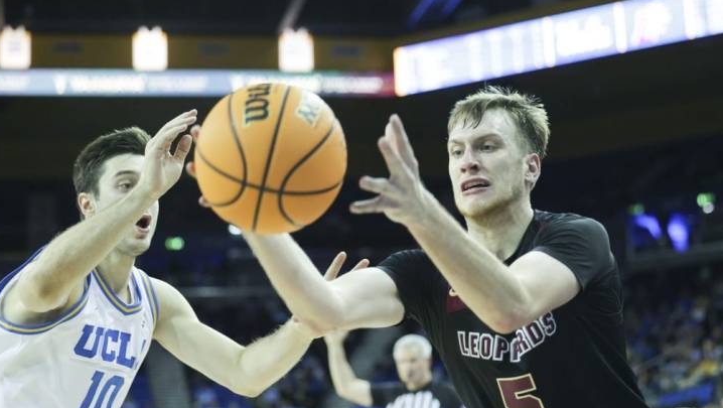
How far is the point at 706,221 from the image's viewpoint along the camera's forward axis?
20968mm

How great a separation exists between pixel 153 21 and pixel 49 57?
2959 millimetres

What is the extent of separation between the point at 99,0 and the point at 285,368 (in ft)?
52.5

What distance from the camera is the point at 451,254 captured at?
281 centimetres

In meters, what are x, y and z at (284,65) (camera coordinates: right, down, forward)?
(-1.48, -2.65, 17.73)

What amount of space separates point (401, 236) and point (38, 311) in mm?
21242

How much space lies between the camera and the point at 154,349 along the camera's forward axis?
2270 centimetres

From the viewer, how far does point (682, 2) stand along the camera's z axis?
15.5 meters

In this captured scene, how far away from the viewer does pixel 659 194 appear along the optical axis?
22620 mm

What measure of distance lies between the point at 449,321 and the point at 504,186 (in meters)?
0.59

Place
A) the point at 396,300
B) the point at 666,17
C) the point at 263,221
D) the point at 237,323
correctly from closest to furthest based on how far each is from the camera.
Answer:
the point at 263,221, the point at 396,300, the point at 666,17, the point at 237,323

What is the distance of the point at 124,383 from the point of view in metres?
4.31

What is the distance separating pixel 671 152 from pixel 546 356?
20555mm

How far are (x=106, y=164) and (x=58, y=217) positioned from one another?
1992 cm

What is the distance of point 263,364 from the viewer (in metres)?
4.41

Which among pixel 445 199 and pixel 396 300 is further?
pixel 445 199

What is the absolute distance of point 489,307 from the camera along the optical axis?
113 inches

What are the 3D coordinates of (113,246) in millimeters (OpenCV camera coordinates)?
(-999, 170, 3707)

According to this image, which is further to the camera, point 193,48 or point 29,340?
point 193,48

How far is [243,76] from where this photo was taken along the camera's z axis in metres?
17.7

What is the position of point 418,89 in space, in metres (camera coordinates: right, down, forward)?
(1.10, -2.21, 17.83)

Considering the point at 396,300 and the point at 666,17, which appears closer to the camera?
the point at 396,300

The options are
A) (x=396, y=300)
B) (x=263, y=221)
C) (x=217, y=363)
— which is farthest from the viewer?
(x=217, y=363)
